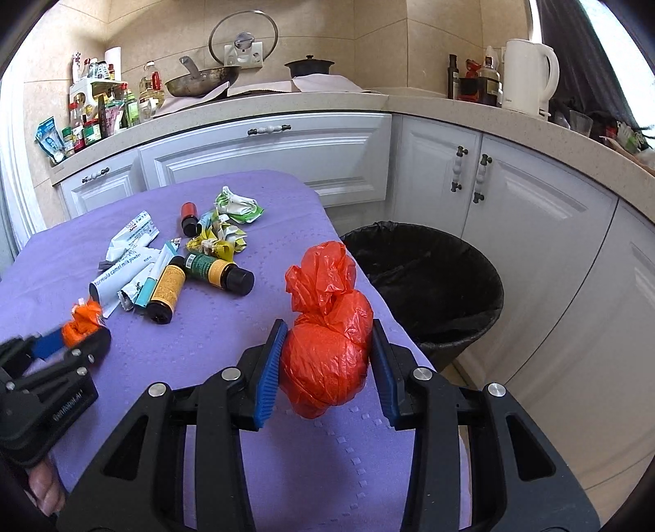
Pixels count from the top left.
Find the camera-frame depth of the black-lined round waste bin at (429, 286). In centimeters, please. Close to 45.3 cm.
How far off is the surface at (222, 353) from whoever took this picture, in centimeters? I'd estimate 14.8 cm.
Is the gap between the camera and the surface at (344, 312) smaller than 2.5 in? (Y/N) N
